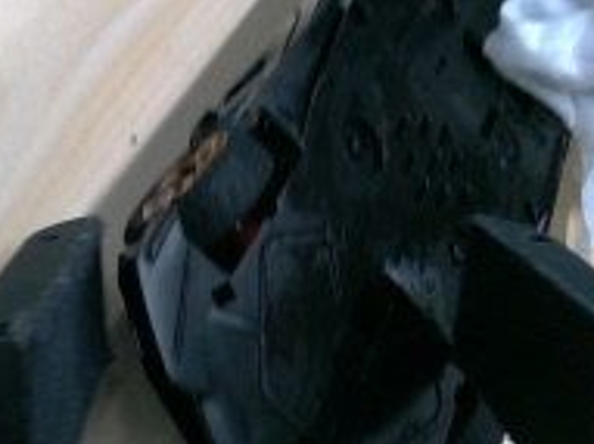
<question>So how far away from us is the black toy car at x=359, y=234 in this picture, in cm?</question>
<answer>9.4 cm</answer>
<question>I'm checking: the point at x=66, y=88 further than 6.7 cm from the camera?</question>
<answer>Yes</answer>
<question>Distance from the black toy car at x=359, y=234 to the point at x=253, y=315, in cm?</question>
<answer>2.1 cm</answer>
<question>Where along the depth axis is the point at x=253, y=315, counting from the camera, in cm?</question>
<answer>8.0 cm</answer>
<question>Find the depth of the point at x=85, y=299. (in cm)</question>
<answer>8.0 cm</answer>
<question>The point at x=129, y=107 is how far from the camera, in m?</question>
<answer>0.135 m</answer>
